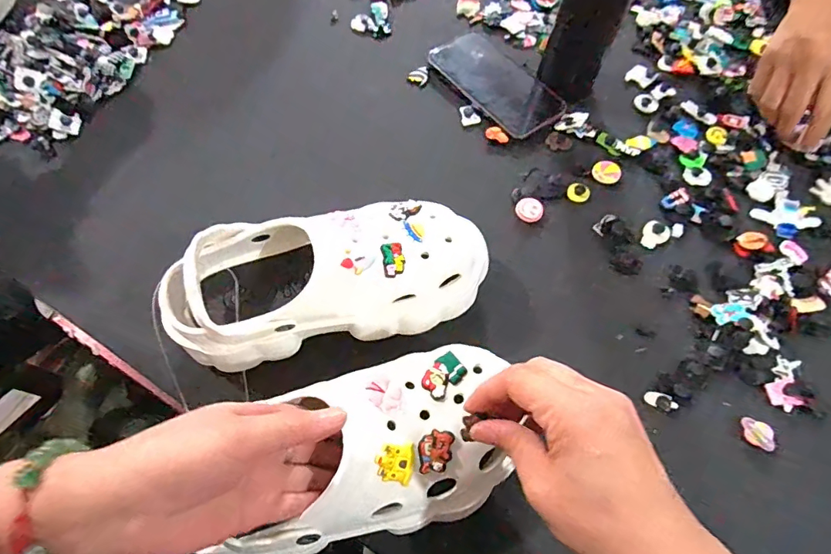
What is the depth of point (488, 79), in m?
0.54
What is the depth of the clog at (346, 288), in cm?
39.6
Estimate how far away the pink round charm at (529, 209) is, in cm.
47.7
